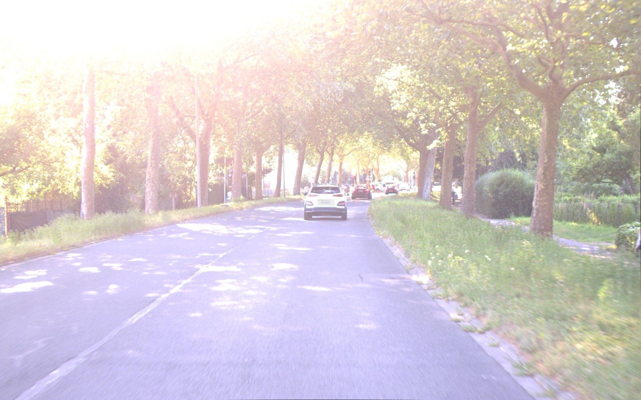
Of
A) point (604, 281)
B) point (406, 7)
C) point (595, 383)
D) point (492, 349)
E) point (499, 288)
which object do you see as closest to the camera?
point (595, 383)

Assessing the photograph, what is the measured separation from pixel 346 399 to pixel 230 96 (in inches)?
2333

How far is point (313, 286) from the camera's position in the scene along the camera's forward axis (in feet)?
56.9

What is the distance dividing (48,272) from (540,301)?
30.9 ft

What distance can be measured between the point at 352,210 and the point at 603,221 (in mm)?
22619

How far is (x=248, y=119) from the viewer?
233ft

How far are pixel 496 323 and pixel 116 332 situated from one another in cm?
400

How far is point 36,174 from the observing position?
173ft

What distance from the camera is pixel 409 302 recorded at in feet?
49.6

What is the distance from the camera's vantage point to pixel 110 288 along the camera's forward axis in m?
16.9

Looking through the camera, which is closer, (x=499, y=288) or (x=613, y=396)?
(x=613, y=396)

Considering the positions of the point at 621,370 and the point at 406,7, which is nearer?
the point at 621,370

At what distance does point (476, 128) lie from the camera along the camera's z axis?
54394mm

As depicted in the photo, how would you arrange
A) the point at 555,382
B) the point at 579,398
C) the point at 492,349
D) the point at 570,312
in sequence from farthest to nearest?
the point at 570,312 > the point at 492,349 > the point at 555,382 > the point at 579,398

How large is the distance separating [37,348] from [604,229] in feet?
168

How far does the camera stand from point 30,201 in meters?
55.8

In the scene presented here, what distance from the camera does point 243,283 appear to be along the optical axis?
1793 cm

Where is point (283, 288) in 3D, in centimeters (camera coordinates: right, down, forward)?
(-52, 137, 1703)

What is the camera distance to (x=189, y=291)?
54.1ft

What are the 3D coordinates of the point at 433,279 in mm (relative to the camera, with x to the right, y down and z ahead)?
(1876, 1359, 18699)

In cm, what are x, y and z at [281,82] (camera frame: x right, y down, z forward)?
(-231, -703, 7124)

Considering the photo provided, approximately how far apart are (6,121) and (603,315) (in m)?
49.6
